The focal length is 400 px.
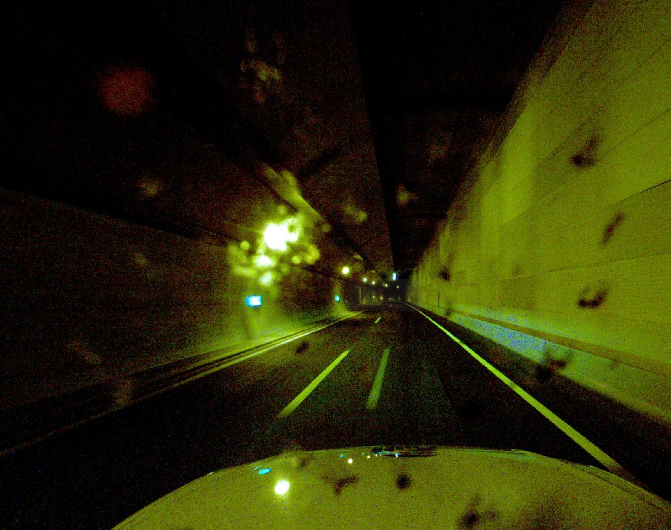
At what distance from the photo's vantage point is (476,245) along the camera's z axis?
19.6 meters

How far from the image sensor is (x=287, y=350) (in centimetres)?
1169

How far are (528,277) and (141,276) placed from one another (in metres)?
10.0

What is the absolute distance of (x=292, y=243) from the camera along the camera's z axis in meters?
18.9

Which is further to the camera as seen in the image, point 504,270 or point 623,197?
point 504,270

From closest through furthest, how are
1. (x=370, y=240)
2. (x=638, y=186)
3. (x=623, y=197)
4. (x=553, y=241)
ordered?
(x=638, y=186), (x=623, y=197), (x=553, y=241), (x=370, y=240)

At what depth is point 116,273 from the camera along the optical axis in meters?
8.65

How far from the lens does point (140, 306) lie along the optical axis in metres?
9.35

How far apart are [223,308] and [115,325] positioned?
187 inches

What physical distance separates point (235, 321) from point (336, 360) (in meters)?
5.35

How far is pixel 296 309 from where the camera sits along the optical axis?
2136 cm

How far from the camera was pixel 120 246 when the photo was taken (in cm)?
872

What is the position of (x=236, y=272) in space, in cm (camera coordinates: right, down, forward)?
(-323, 30, 1416)

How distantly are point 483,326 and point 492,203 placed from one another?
5.37 metres

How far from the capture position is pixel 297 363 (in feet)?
30.0

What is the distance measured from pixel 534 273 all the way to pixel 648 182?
549 centimetres

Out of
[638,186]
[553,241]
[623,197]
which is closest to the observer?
[638,186]

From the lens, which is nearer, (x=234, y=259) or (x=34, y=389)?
(x=34, y=389)

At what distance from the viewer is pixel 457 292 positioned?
26.0m

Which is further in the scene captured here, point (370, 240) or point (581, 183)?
point (370, 240)

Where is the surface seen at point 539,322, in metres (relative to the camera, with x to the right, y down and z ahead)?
(5.63, 1.57, 10.23)

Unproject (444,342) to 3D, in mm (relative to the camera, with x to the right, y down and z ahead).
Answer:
(3465, 2436, 12094)

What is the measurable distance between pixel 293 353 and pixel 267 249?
6.36 m
